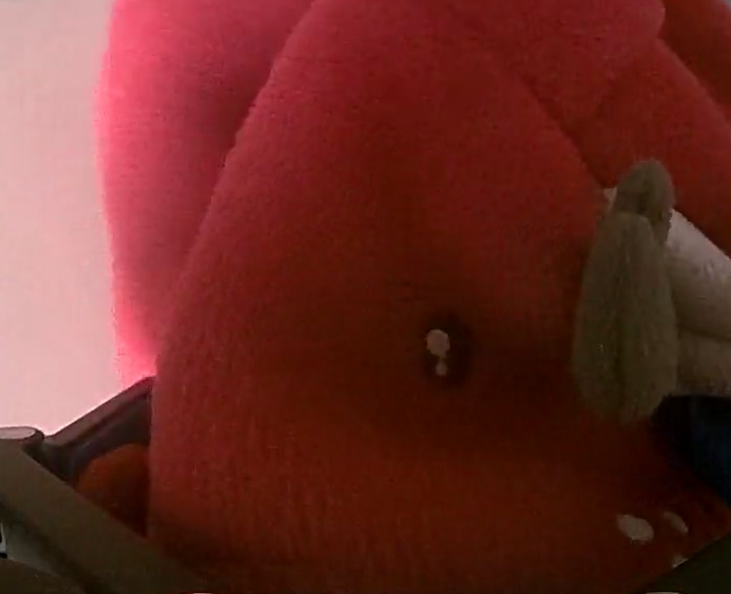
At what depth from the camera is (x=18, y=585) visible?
65 mm

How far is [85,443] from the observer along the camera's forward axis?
100 millimetres

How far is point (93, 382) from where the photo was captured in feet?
0.58

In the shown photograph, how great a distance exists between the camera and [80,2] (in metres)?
0.23

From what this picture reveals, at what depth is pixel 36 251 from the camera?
0.18m

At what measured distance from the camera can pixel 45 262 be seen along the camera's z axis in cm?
18.4
